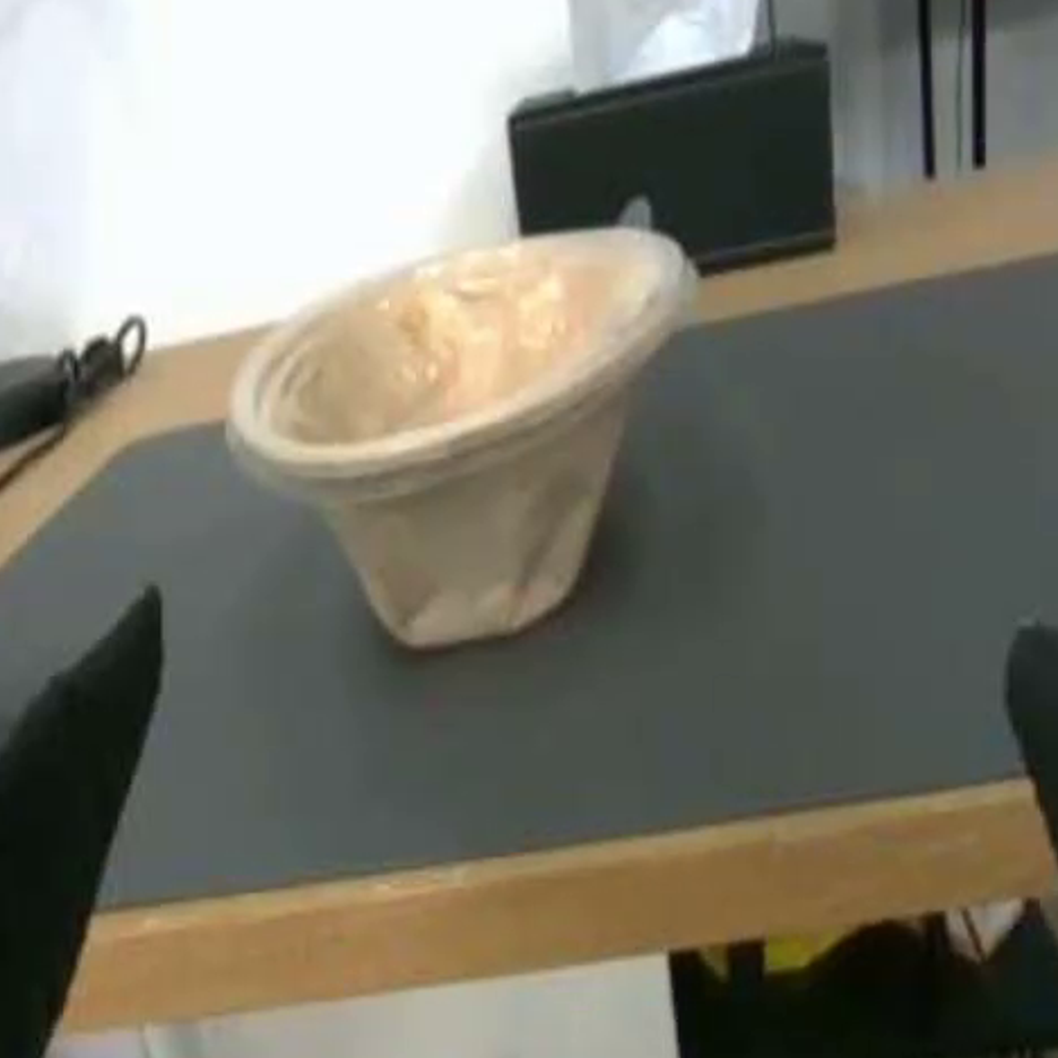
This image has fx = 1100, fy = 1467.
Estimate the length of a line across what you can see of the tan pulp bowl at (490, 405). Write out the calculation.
Real span: about 14.0 cm
Opposite edges: (334, 537), (679, 247)
Span in the image = sqrt((679 - 334)^2 + (537 - 247)^2) = 451 px
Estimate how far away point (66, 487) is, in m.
0.61
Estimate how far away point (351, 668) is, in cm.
36.3
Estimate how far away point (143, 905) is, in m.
0.29
